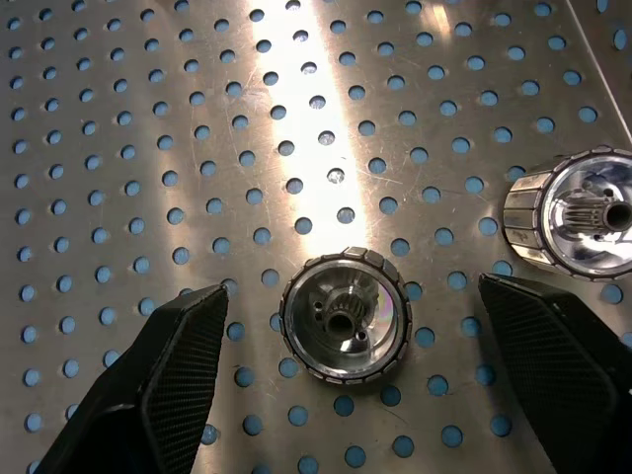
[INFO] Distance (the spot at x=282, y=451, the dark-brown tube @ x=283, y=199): No dark-brown tube in view.
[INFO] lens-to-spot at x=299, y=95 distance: 0.145 metres.
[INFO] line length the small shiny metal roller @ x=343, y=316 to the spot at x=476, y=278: 0.047 metres.
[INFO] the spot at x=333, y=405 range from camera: 0.124 metres.
